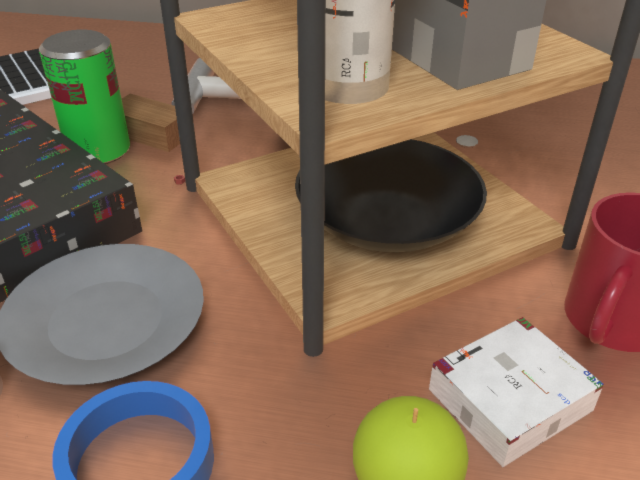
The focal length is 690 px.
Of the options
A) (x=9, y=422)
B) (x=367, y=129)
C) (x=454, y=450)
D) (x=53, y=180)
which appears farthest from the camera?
(x=53, y=180)

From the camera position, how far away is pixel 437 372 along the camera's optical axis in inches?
18.31

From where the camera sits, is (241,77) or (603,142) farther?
(603,142)

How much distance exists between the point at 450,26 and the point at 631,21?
0.136m

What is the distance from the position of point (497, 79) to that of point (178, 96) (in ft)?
0.928

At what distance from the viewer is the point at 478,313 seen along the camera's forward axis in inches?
21.40

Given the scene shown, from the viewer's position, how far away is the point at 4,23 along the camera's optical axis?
40.25 inches

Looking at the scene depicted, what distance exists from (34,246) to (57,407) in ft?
0.470

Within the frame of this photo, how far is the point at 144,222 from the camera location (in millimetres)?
637

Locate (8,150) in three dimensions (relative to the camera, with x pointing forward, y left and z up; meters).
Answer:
(0.635, 0.286, 0.082)

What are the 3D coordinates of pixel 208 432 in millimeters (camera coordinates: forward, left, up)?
(427, 69, -119)

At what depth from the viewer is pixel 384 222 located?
1.989 ft

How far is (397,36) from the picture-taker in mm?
506

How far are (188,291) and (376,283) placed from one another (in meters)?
0.148

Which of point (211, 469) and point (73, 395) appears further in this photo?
point (73, 395)

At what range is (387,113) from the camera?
439 mm

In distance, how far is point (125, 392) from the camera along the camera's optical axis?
17.75 inches
